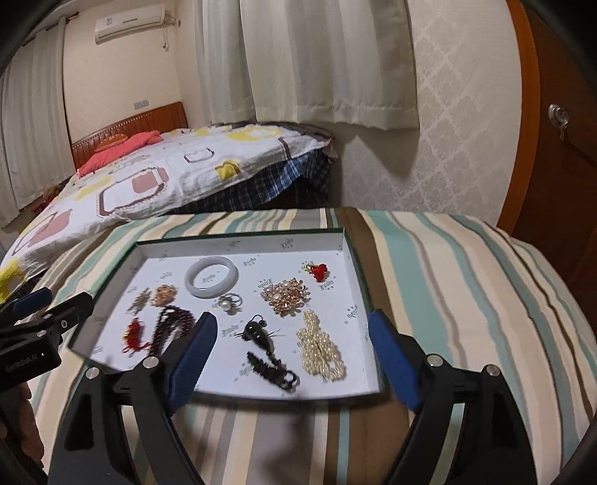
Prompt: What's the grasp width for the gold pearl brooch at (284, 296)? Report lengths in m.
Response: 0.044 m

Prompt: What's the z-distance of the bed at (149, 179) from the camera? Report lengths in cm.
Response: 63.6 cm

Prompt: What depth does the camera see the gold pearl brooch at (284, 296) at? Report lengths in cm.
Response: 23.9 cm

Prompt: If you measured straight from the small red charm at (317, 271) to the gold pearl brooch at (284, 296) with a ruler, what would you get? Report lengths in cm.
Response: 5.0 cm

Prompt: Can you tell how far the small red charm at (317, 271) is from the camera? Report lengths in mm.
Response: 262 mm

